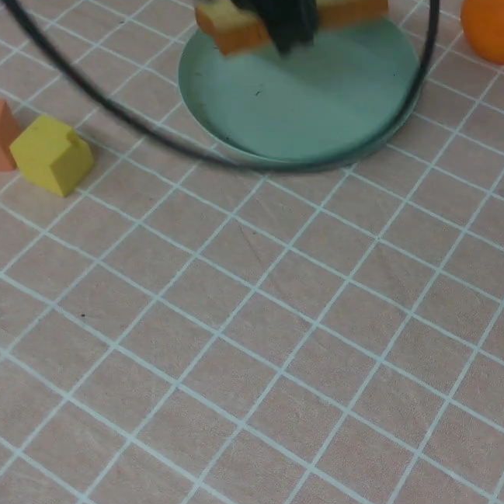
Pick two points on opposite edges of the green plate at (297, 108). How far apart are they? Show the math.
Physical span ≈ 17.7 cm
Edges: (184, 102), (408, 87)
Apparent span = √((408 − 184)² + (102 − 87)²) = 225 px
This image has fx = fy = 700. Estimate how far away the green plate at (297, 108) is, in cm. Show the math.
Distance from the camera = focal length × physical span / apparent span = 700 × 17.7 / 225 = 55.1 cm
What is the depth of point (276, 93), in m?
0.563
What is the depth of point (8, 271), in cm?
46.9
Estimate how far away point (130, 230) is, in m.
0.491
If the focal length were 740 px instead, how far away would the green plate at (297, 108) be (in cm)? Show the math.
Distance from the camera = focal length × physical span / apparent span = 740 × 17.7 / 225 = 58.2 cm
